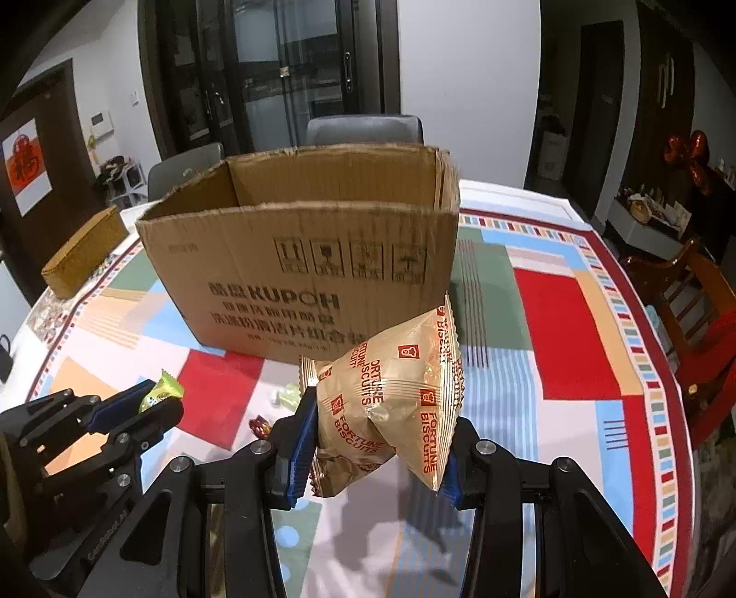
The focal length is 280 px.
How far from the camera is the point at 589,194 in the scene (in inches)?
76.27

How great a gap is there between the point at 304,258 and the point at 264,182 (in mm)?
180

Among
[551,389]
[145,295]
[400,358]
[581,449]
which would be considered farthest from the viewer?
[145,295]

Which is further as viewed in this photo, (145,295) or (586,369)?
(145,295)

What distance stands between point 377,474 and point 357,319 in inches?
4.43

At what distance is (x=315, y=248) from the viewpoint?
14.3cm

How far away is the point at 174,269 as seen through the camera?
17.8 cm

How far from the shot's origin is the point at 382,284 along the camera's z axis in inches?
6.01

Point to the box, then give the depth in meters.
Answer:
[304, 258], 0.150 meters

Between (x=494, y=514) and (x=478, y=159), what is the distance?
1.348 m

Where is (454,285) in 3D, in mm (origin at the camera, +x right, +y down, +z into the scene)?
(94, -35, 311)

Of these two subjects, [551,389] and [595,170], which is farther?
[595,170]

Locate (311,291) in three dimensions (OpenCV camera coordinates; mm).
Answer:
(-36, -15, 168)

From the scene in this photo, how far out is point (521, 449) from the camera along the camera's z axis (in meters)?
0.182

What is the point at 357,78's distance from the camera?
0.970 m

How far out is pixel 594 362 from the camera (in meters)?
0.225

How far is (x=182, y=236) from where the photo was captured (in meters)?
0.152

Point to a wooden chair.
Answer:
(690,295)

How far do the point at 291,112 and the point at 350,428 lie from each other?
1589 millimetres
